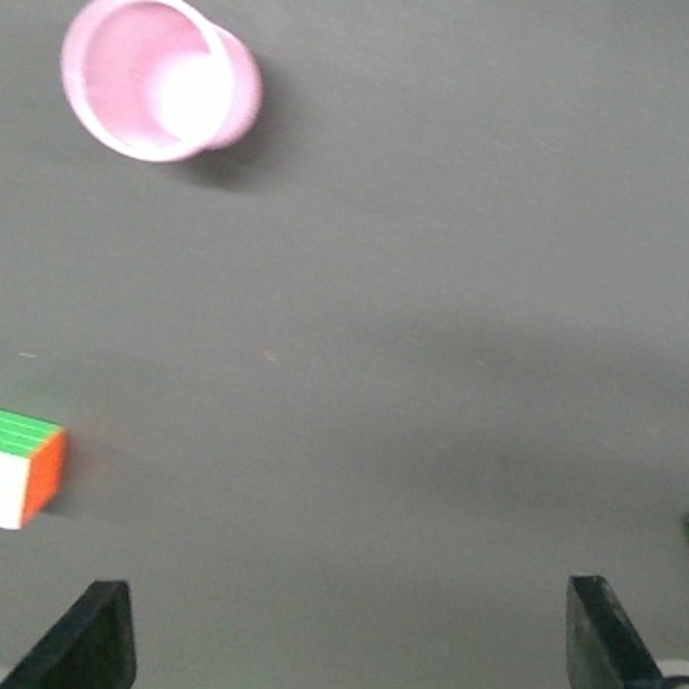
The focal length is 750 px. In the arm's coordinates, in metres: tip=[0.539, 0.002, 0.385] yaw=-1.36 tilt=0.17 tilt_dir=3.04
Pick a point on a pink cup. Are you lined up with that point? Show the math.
Pink cup: pixel (160, 83)
Going straight down, the gripper lands at: (412, 300)
Error right in the image: about -0.167 m
Error up in the image: about 0.154 m
Image right, in the arm's axes = (cos(yaw), sin(yaw)) = (cos(-1.36), sin(-1.36)) = (0.209, -0.978)
Image up, in the arm's axes = (-sin(yaw), cos(yaw)) = (0.978, 0.209)
Move = error right * image right + error up * image up = -0.167 * (0.209, -0.978) + 0.154 * (0.978, 0.209) = (0.116, 0.196) m
New position = tip + move = (0.539, 0.002) + (0.116, 0.196) = (0.655, 0.198) m
Distance to move = sqrt(0.116^2 + 0.196^2) = 0.228 m
Lined up (within 0.02 m)? 0.228 >= 0.02, so no
